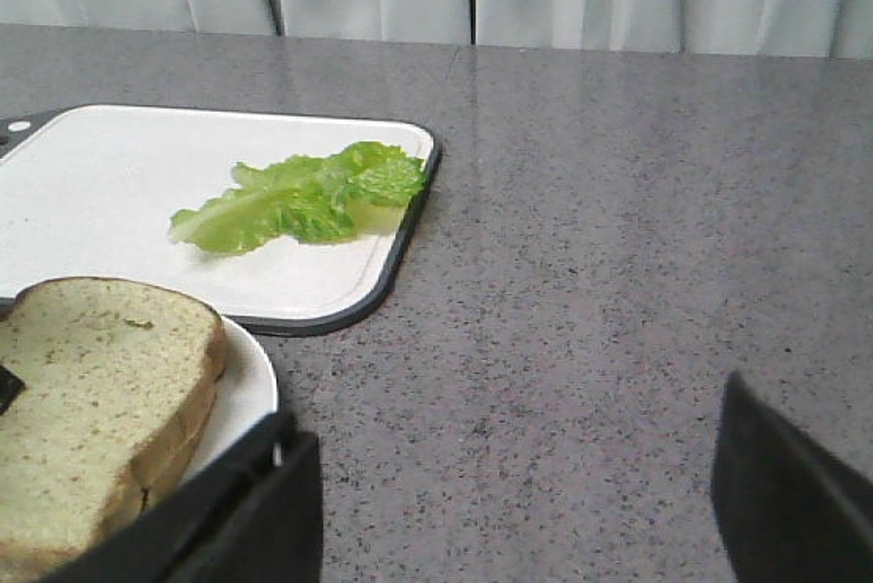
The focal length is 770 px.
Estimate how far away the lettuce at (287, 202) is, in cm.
45.4
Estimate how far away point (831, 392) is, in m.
0.381
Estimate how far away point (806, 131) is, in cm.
61.1
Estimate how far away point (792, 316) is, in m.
0.427
